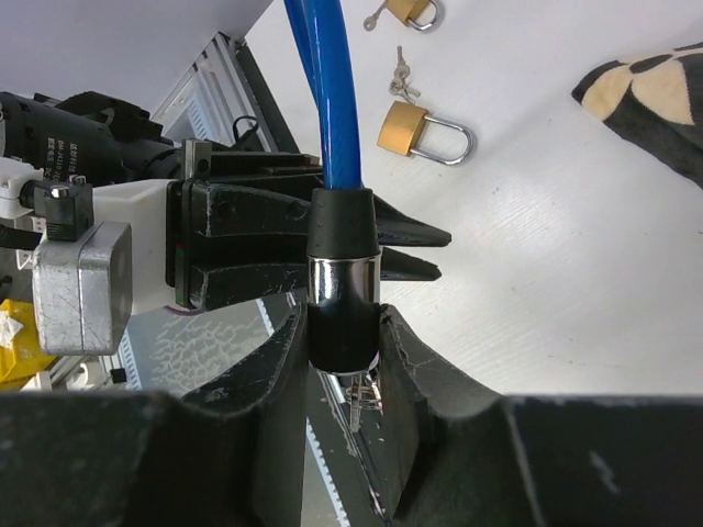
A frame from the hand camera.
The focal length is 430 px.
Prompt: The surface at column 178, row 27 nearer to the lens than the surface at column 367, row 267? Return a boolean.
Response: False

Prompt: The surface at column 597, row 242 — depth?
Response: About 0.392 m.

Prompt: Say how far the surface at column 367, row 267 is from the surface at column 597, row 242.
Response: About 0.343 m.

